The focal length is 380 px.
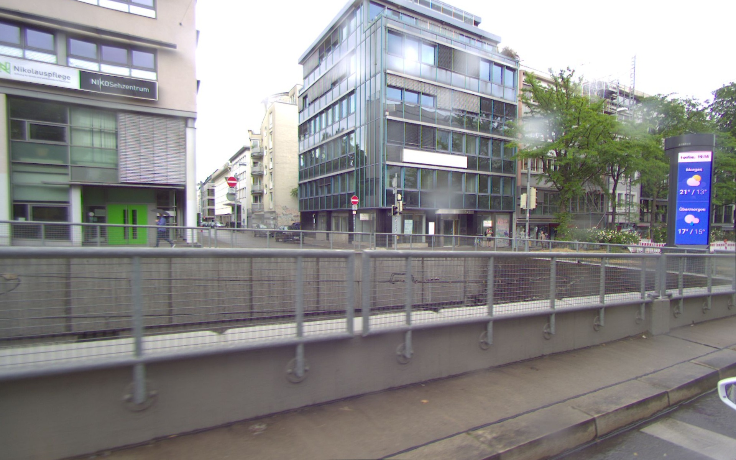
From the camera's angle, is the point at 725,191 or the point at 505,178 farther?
the point at 725,191

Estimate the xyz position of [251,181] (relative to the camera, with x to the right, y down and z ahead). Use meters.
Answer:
(-18.88, -7.73, 59.56)

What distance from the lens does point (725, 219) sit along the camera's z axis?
196 ft

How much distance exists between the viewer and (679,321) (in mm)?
5967

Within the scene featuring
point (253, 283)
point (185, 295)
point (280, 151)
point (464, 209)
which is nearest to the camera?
point (185, 295)

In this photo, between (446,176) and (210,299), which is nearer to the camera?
(210,299)

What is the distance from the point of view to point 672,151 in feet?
46.2

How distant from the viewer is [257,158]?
5964 cm

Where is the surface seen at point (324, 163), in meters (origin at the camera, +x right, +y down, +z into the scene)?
(-4.38, -6.29, 35.53)

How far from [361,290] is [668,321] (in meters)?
8.03

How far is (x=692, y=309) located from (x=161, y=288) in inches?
430

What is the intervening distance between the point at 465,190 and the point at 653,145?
16286 millimetres

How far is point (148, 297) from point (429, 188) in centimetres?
2284

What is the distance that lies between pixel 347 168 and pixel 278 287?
21406 millimetres

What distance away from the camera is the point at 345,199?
25.5 metres

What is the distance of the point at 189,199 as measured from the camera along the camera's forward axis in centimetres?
2026

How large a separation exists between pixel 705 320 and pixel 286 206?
50.5 m

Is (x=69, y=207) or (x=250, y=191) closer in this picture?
(x=69, y=207)

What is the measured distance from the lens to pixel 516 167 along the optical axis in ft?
114

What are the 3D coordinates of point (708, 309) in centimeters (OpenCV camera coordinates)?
(584, 127, 653)

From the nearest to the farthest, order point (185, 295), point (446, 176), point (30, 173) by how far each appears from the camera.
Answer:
point (185, 295) < point (30, 173) < point (446, 176)

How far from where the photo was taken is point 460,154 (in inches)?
1203

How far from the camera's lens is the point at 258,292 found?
10.5 m
